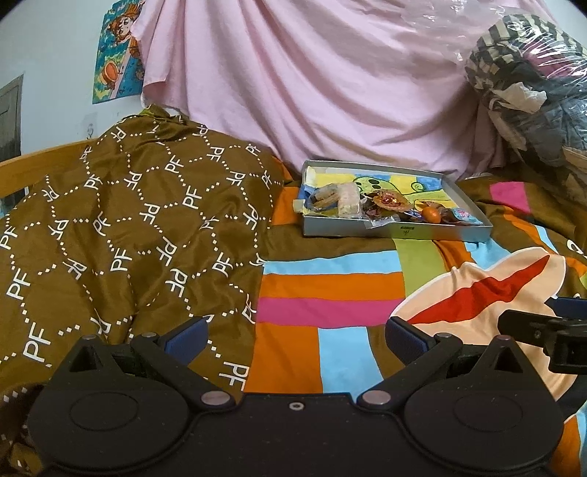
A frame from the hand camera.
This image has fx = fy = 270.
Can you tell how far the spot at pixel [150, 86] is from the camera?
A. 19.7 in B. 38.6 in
A. 19.7 in
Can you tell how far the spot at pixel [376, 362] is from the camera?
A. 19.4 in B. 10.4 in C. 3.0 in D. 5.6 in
B. 10.4 in
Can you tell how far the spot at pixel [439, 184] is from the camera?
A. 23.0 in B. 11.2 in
A. 23.0 in
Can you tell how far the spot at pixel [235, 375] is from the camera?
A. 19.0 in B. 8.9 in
B. 8.9 in
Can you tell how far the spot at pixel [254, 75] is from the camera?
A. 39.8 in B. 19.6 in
B. 19.6 in
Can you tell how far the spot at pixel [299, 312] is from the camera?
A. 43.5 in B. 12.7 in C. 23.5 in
B. 12.7 in
